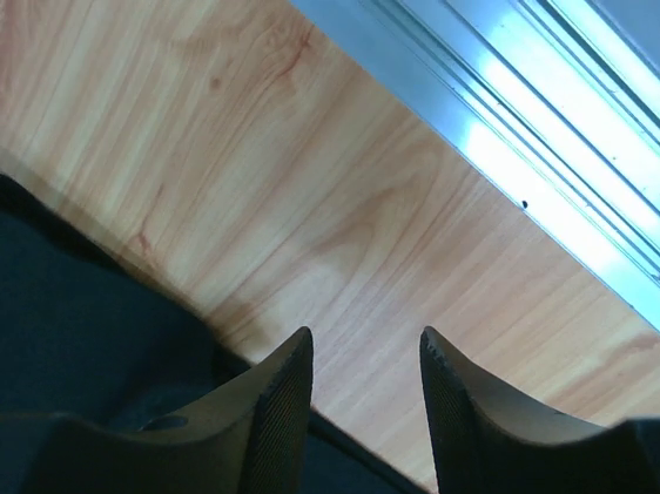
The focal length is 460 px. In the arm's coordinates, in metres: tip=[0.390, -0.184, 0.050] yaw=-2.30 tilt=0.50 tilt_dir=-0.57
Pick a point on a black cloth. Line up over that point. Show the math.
Black cloth: pixel (95, 346)
Going straight down, the gripper lands at: (374, 303)
Error right in the picture ≈ -0.119 m
Error up in the picture ≈ -0.023 m
Picture right, in the arm's axes = (cos(yaw), sin(yaw)) = (cos(-2.30), sin(-2.30)) = (-0.666, -0.746)
Picture up, in the arm's axes = (-sin(yaw), cos(yaw)) = (0.746, -0.666)
Move = error right × picture right + error up × picture up = -0.119 × (-0.666, -0.746) + (-0.023) × (0.746, -0.666) = (0.062, 0.104) m
Target = tip + move = (0.390, -0.184) + (0.062, 0.104) = (0.452, -0.080) m
Distance to move = √(0.062² + 0.104²) = 0.121 m
Lined up already (within 0.02 m)? 0.121 ≥ 0.02, so no
